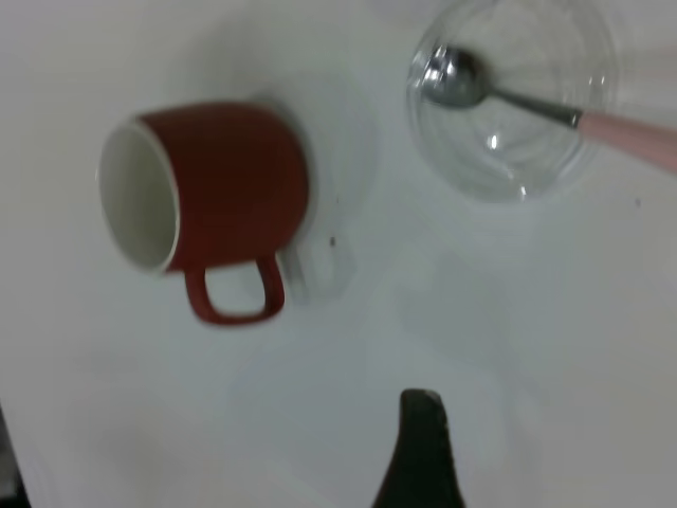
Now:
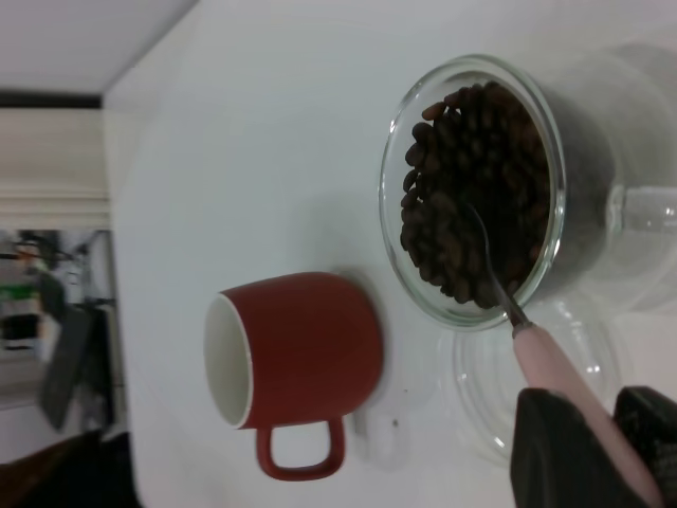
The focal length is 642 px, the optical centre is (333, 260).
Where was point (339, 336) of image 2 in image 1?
[259, 151]
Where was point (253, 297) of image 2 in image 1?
[157, 119]
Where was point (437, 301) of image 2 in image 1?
out of view
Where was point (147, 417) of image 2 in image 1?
[30, 409]
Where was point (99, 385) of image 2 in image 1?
out of view
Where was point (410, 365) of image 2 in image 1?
[339, 171]
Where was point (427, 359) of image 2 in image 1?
[357, 154]
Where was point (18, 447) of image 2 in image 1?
out of view
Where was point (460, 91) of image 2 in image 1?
out of view
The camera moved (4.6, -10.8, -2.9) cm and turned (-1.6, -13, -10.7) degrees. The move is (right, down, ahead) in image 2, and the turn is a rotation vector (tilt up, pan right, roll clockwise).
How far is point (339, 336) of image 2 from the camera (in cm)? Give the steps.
In image 1: (259, 151)
Lens distortion: small
Corrected for the turn = (259, 151) rotated by (1.6, 13, 10.7) degrees = (428, 134)
Disparity in y = 134 - 336 = -202 px
Pixels from centre = 134 - 260 = -126 px
Depth = (focal length * move down - pixels from centre * move ahead) / disparity = (642 * (-10.8) - (-126) * (-2.9)) / (-202) = (-6933.6 - 365.4) / (-202) = -7299 / (-202) = 36.1 cm
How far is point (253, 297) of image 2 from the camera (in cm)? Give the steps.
In image 1: (157, 119)
Lens distortion: small
Corrected for the turn = (157, 119) rotated by (1.6, 13, 10.7) degrees = (335, 88)
Disparity in y = 88 - 297 = -209 px
Pixels from centre = 88 - 260 = -172 px
Depth = (focal length * move down - pixels from centre * move ahead) / disparity = (642 * (-10.8) - (-172) * (-2.9)) / (-209) = (-6933.6 - 498.8) / (-209) = -7432.4 / (-209) = 35.6 cm
